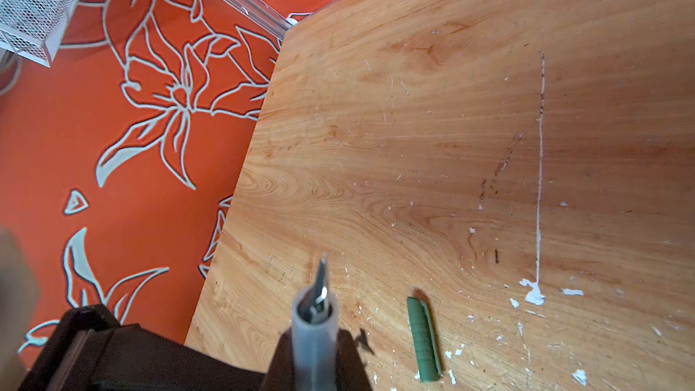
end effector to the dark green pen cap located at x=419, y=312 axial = 11.5 cm
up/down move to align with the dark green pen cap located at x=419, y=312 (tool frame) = down 12.4 cm
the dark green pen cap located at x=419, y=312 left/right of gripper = right
